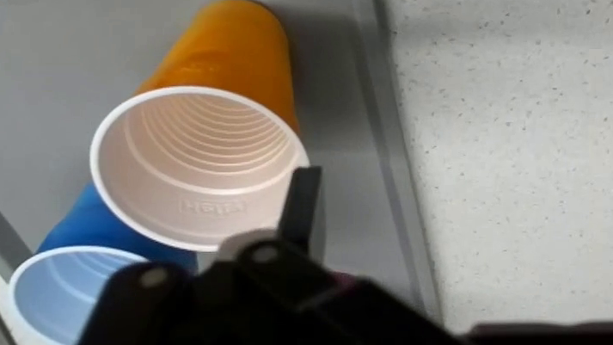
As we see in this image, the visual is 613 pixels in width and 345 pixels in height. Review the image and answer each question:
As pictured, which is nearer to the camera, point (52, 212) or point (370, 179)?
point (370, 179)

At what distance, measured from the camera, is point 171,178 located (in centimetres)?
31.9

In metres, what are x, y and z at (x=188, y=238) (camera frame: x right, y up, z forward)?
(-0.054, -0.030, 0.306)

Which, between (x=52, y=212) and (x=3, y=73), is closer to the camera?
(x=3, y=73)

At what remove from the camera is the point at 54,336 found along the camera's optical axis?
1.185 ft

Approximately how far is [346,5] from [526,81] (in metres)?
0.126

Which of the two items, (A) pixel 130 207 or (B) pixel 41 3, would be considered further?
(B) pixel 41 3

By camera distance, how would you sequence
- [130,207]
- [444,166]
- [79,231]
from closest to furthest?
[130,207] < [79,231] < [444,166]

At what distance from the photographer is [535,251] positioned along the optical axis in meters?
0.483

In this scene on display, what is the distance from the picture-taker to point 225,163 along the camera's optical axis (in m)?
0.334

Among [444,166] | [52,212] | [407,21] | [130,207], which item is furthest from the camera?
[52,212]

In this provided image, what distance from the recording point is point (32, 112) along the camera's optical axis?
1.336ft

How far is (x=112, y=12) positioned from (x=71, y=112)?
79 mm

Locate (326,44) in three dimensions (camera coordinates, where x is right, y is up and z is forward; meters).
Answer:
(0.012, 0.075, 0.365)

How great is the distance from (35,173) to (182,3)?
0.169 m

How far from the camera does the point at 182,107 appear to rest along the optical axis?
338 millimetres

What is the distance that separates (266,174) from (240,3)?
9.7cm

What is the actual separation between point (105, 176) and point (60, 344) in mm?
128

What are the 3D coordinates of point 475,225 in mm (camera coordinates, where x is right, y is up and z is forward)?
(127, -40, 466)

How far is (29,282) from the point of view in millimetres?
342

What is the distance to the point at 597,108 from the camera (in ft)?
1.283

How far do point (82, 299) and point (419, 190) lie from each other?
22.3cm

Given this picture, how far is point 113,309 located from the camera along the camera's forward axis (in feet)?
0.342
